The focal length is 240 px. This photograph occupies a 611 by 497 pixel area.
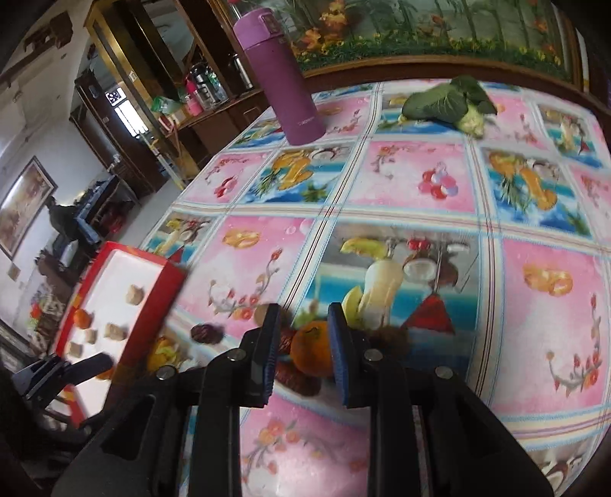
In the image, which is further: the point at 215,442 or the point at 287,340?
the point at 287,340

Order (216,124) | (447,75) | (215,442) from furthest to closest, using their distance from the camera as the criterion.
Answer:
(216,124) > (447,75) > (215,442)

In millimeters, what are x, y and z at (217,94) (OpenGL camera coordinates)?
(-602, 1108, -1300)

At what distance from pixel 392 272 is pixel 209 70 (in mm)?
1829

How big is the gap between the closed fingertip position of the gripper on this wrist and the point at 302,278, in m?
0.059

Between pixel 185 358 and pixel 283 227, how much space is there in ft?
0.514

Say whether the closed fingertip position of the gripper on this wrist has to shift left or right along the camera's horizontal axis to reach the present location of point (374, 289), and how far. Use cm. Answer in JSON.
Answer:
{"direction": "right", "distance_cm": 4.9}

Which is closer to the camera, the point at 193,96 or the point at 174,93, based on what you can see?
the point at 193,96

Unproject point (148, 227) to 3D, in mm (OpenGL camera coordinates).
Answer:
(-1861, 300, -2385)

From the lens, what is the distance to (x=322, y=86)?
0.994m

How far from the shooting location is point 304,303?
171 millimetres

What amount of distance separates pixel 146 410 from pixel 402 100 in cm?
44.9

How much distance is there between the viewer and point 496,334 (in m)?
0.102

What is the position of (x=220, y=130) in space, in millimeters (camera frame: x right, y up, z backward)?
(-542, 797, -1335)

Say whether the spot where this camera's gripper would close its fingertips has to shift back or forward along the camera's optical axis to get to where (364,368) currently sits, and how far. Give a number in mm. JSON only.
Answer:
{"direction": "back", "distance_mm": 56}

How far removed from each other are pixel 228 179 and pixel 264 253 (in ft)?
0.645

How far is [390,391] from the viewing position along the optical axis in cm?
5.9

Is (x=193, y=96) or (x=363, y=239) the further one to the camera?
(x=193, y=96)

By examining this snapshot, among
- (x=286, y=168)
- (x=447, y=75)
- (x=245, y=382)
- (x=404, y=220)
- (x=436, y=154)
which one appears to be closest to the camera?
(x=245, y=382)

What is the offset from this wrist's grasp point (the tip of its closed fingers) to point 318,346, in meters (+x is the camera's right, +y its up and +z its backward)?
(0.008, -0.015, 0.008)

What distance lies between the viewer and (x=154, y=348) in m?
0.196

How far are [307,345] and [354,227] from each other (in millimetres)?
111

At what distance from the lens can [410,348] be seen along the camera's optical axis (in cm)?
12.3

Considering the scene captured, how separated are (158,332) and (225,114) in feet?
4.577

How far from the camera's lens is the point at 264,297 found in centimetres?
18.8

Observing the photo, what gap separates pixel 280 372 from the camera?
5.61 inches

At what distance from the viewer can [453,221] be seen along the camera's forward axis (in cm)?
16.2
